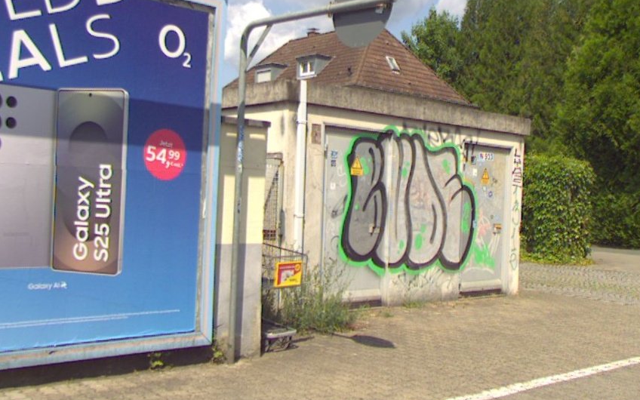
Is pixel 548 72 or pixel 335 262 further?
pixel 548 72

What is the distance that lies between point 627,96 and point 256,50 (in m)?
21.5

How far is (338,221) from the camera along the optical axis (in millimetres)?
9203

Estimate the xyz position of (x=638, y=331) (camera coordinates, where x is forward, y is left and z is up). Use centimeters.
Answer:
(888, -379, -151)

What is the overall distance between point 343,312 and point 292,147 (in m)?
1.93

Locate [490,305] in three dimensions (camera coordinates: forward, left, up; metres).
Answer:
(10.33, -2.36, -1.40)

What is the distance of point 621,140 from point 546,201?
8.23 metres

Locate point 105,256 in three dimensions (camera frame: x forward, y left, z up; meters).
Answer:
(5.67, 1.64, -0.41)

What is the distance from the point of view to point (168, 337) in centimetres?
605

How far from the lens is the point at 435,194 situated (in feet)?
33.8

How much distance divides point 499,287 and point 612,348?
3693mm

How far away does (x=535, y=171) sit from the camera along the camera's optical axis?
21.0 metres

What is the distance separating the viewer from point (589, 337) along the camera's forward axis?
8.29 metres

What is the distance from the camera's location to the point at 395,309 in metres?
9.54

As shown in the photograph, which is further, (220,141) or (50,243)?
(220,141)

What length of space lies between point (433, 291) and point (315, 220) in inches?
94.4

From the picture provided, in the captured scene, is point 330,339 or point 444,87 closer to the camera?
point 330,339

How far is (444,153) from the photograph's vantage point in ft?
34.3

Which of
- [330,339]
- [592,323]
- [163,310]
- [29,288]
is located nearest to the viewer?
[29,288]

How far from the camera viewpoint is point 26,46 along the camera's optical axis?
524 cm

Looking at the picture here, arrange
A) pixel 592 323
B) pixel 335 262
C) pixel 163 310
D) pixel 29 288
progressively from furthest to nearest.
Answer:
pixel 592 323 > pixel 335 262 > pixel 163 310 > pixel 29 288

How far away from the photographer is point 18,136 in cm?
525

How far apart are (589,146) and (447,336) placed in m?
19.9
